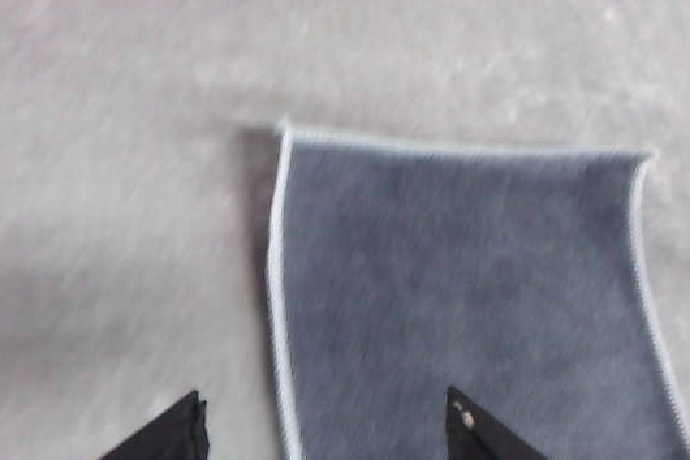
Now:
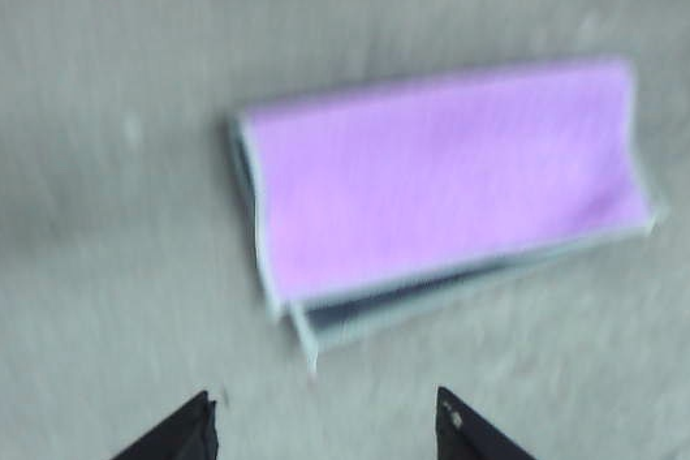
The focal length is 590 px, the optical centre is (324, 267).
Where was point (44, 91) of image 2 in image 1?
[62, 352]
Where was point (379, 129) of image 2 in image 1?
hidden
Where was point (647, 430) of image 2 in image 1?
out of view
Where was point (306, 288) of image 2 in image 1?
out of view
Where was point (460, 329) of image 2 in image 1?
out of view
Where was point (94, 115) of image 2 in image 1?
[119, 385]
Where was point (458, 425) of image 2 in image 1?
on the gripper
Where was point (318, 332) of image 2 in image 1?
out of view
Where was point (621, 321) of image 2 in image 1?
out of view
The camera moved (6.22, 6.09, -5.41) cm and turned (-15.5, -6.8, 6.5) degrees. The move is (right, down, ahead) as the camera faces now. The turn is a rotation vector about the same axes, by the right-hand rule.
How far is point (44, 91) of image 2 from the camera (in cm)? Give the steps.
In image 1: (62, 352)
Lens distortion: small
Without the rotation = (62, 352) rotated by (15.5, 6.8, -6.5) degrees = (146, 215)
Disparity in y = 215 - 91 = 124 px
Pixels from centre = 215 - 267 = -52 px
Depth = (focal length × move down - pixels from centre × move ahead) / disparity = (590 × 6.09 - (-52) × (-5.41)) / 124 = (3593.1 - 281.32) / 124 = 3311.78 / 124 = 26.7 cm
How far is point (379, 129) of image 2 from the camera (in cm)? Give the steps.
In image 1: hidden, so can't triangulate
Estimated depth ≈ 30.6 cm
